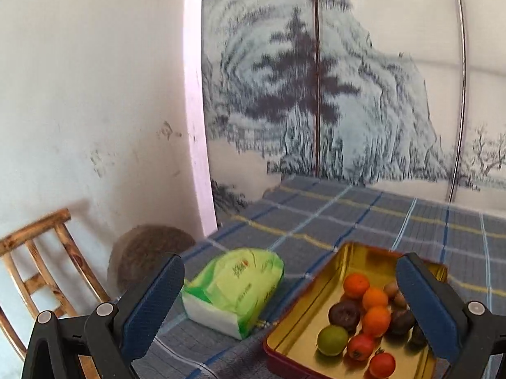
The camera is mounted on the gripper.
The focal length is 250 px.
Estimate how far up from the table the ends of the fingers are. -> roughly 7.8in
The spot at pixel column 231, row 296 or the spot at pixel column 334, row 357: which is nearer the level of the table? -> the spot at pixel column 334, row 357
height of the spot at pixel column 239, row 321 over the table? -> roughly 1.5in
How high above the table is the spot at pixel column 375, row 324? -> roughly 1.2in
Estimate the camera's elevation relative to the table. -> roughly 10.8in
